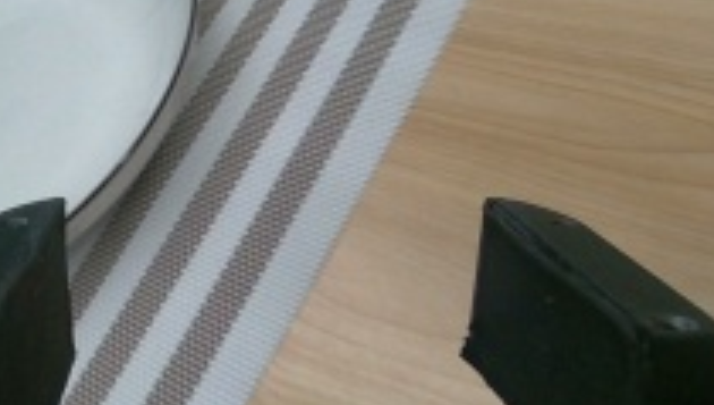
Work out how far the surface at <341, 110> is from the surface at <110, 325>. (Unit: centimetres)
9.3
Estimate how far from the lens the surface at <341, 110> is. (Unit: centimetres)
22.6
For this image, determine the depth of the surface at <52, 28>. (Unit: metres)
0.275
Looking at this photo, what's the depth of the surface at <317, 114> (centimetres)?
22.7
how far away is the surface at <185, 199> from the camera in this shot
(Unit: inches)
8.7
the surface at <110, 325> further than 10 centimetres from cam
Yep
